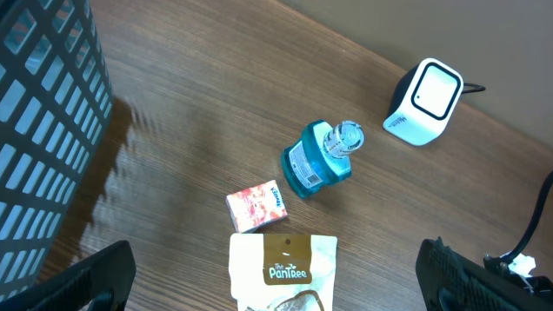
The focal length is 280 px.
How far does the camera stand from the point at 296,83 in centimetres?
49.1

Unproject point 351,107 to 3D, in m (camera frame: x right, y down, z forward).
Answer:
(0.135, -0.087, 0.508)

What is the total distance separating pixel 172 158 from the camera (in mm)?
400

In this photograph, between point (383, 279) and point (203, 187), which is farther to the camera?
point (383, 279)

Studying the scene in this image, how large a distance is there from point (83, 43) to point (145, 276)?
271 millimetres

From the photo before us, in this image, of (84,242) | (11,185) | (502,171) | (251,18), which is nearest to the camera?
(11,185)

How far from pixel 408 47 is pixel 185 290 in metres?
0.56

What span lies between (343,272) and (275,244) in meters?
0.12

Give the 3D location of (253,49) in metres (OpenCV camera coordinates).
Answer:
(-0.040, -0.184, 0.490)

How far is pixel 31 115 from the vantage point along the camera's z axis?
0.649 feet

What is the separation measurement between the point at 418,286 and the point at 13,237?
50.3cm

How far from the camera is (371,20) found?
51.5 centimetres

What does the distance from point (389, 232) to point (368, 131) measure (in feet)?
0.57

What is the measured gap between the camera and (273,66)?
0.49 meters

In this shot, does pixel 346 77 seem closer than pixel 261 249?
No

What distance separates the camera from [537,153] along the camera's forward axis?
23.59 inches

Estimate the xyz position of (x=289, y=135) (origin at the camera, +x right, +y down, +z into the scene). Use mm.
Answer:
(20, -33, 458)

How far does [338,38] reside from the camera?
55.0 centimetres

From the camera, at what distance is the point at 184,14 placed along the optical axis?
476 millimetres

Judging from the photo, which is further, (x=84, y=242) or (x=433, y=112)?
(x=433, y=112)

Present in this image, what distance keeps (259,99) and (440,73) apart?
0.31 meters

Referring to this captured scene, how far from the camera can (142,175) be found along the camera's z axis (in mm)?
382

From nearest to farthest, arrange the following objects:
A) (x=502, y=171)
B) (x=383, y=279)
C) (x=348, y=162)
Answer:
(x=348, y=162), (x=383, y=279), (x=502, y=171)
